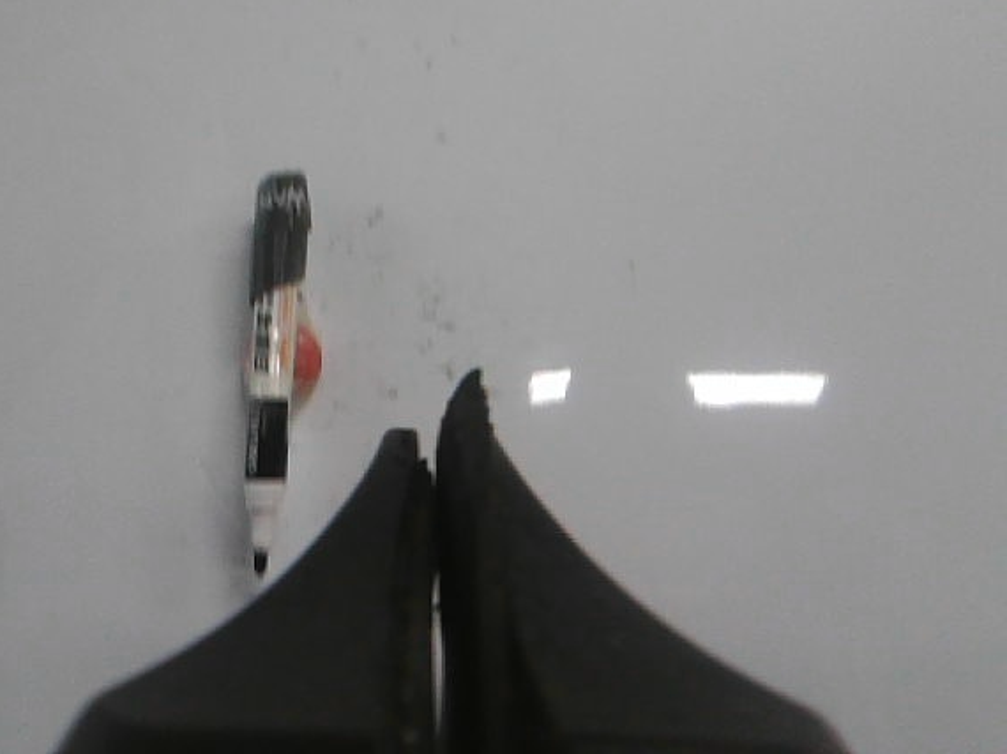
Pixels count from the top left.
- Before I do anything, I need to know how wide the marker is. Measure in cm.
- 1.7 centimeters.
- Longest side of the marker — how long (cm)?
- 13.7 centimeters.
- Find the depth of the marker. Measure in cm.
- 31.9 centimeters.
